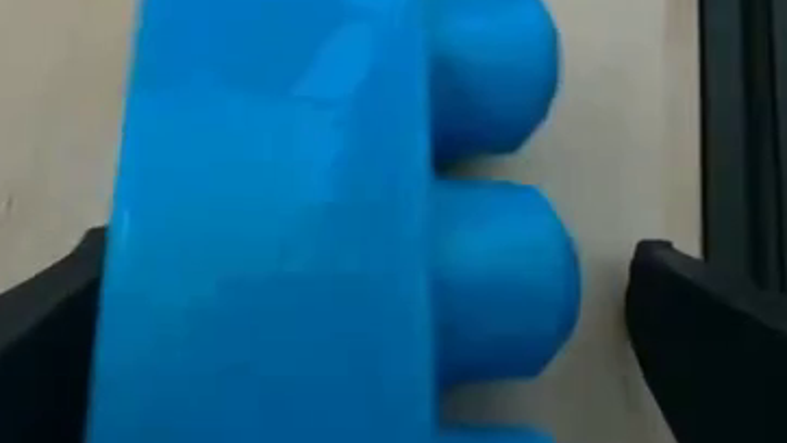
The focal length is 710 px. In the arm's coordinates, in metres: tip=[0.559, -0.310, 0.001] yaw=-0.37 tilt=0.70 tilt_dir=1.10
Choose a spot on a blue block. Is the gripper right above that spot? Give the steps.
Blue block: at (335, 283)
Going straight down, the gripper lands at: (384, 270)
Gap right in the picture: about -0.010 m
Gap up in the picture: about -0.006 m
Picture right, in the arm's axes = (cos(yaw), sin(yaw)) = (cos(-0.37), sin(-0.37)) = (0.932, -0.362)
Picture up, in the arm's axes = (-sin(yaw), cos(yaw)) = (0.362, 0.932)
Move = gap right * picture right + gap up * picture up = -0.010 * (0.932, -0.362) + (-0.006) * (0.362, 0.932) = (-0.011, -0.002) m
New position = tip + move = (0.559, -0.310) + (-0.011, -0.002) = (0.548, -0.312) m
Length of the move = sqrt((-0.011)^2 + (-0.002)^2) = 0.011 m
Lined up (within 0.02 m)? 0.011 < 0.02, so yes
